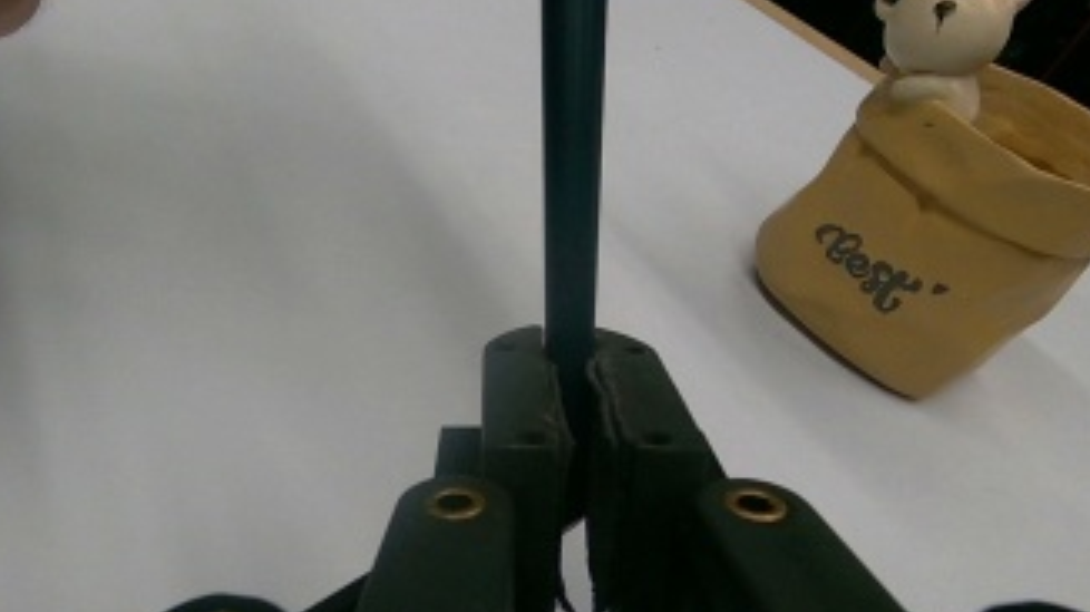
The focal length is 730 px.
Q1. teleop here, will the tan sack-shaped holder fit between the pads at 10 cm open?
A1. yes

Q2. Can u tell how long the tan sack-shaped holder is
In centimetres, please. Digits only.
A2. 10.0

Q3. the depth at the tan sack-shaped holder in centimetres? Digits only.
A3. 19.5

